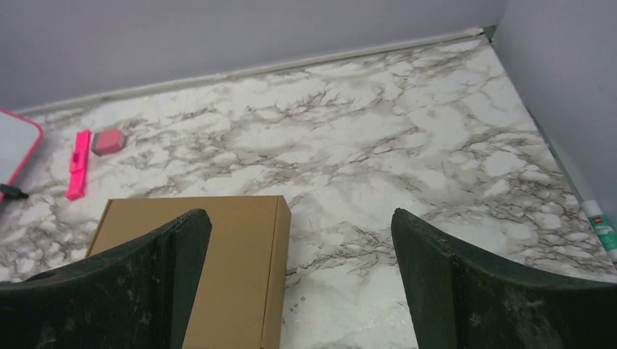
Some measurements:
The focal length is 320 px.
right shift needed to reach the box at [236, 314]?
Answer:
No
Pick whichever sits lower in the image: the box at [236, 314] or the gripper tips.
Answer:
In the image, the box at [236, 314] appears lower than the gripper tips.
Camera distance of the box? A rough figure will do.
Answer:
I'd say 35 cm.
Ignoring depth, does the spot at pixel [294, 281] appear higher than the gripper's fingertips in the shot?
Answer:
No.
